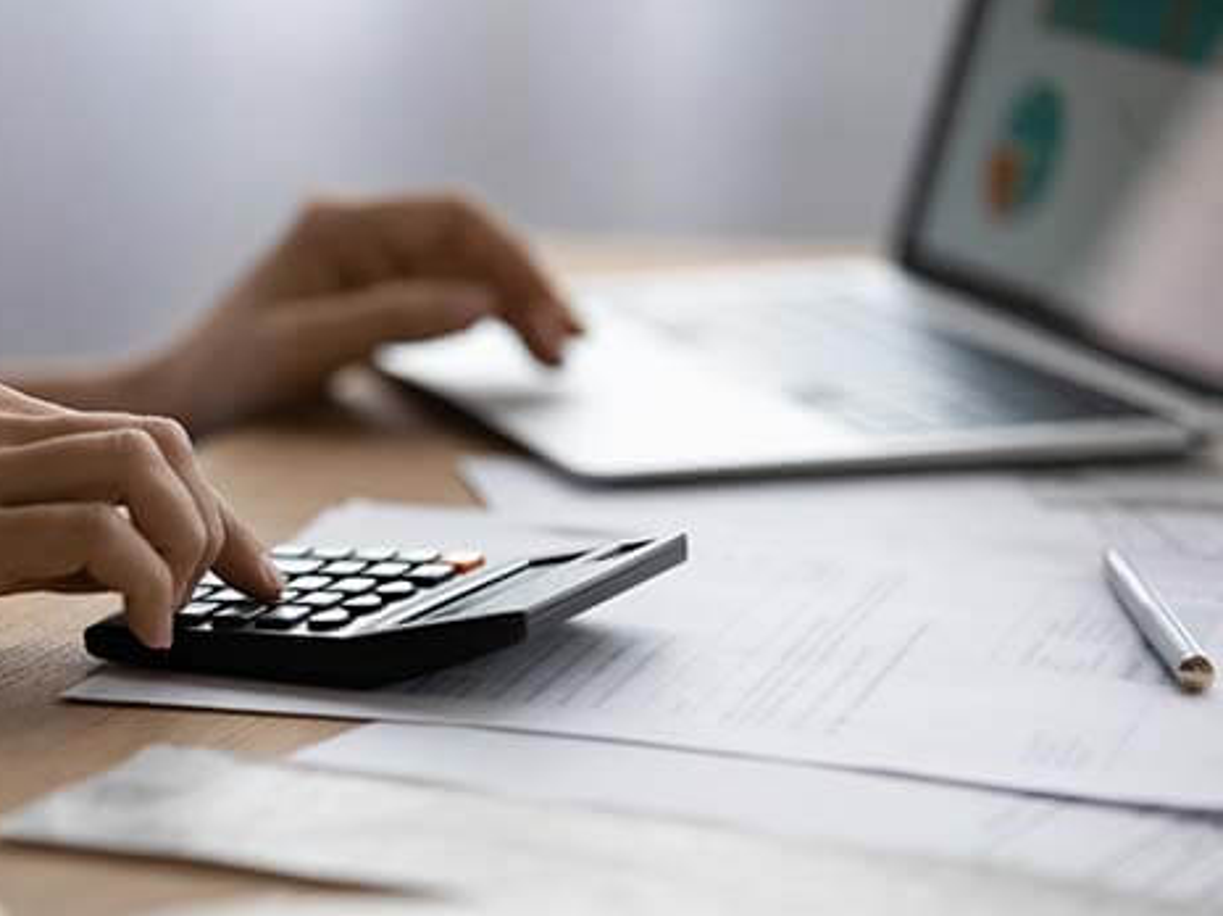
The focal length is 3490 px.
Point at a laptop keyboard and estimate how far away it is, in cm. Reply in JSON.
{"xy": [890, 369], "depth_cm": 121.6}
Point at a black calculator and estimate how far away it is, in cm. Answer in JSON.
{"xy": [385, 609], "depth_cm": 90.4}
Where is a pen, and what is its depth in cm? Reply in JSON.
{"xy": [1158, 625], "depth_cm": 93.6}
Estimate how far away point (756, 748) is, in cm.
85.7
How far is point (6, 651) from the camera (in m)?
0.917
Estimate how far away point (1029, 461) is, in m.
1.132
